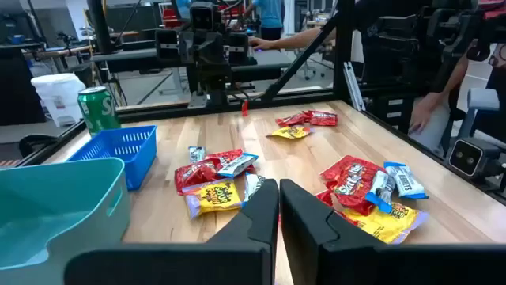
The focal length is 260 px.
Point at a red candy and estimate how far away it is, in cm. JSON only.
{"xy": [320, 118], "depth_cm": 59.8}
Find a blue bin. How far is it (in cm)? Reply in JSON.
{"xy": [127, 143], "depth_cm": 50.8}
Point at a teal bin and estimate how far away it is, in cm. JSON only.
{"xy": [66, 199], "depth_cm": 34.8}
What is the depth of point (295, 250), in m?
0.079
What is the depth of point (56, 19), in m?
3.796
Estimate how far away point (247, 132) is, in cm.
58.4
